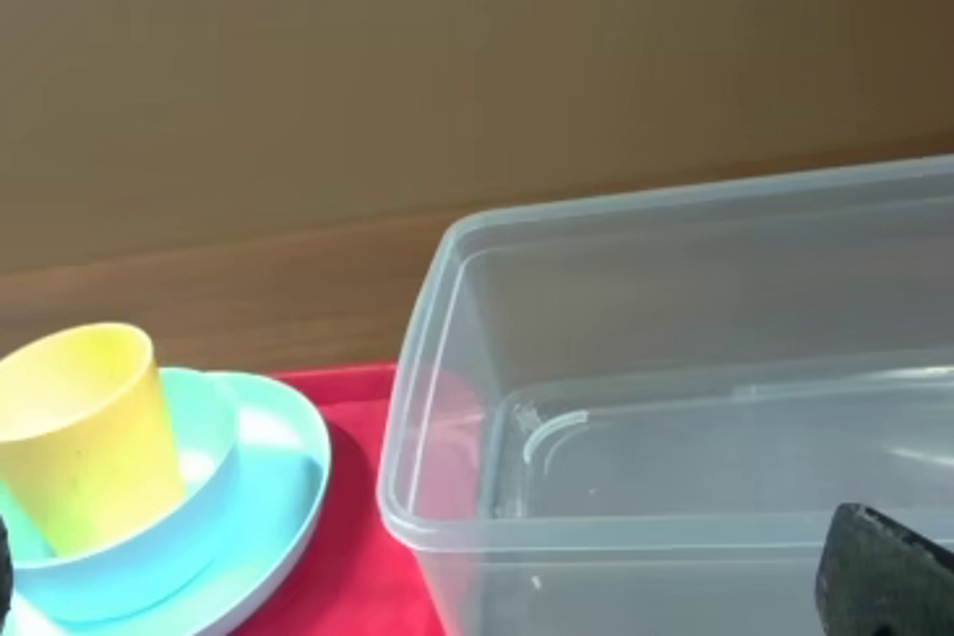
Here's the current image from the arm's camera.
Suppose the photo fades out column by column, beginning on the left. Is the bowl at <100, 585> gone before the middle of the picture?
yes
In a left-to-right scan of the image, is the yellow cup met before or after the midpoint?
before
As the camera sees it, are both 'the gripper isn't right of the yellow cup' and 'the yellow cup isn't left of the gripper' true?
no
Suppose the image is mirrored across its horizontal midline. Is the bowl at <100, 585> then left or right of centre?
left
